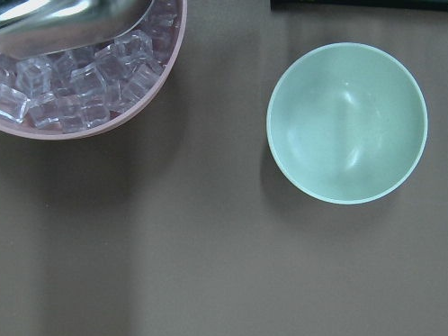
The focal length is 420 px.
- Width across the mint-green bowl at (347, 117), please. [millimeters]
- 136 millimeters
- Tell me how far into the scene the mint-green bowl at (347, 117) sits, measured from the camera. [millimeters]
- 400 millimeters
